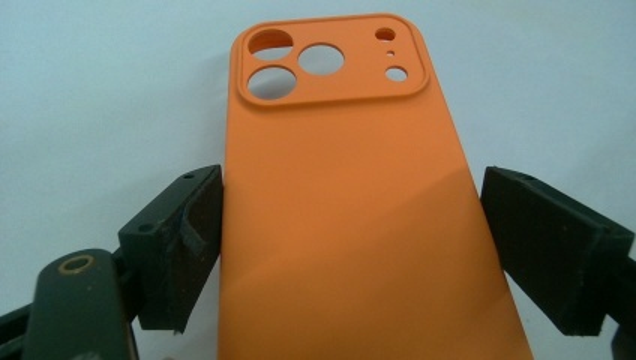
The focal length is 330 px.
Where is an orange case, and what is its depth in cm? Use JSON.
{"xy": [363, 275], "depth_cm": 8.0}
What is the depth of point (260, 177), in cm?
9.1
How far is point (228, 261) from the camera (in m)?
0.08
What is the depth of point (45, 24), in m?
0.15
